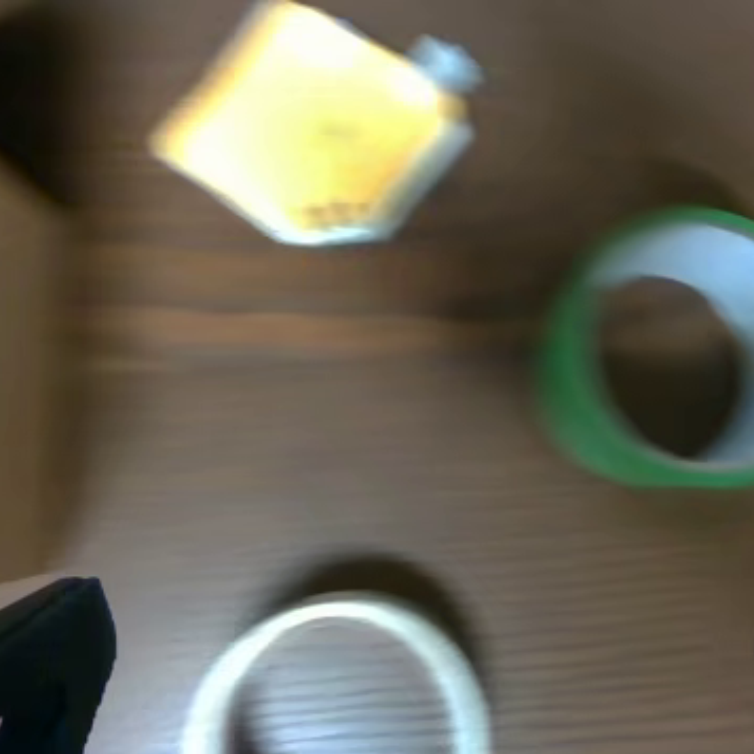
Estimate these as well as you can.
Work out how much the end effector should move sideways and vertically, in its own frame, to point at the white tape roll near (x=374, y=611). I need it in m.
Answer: 0.020 metres left and 0.101 metres down.
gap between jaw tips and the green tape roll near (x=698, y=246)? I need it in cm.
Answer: 18.9 centimetres.
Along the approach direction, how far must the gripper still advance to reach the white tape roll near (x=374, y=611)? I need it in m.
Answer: 0.110 metres.
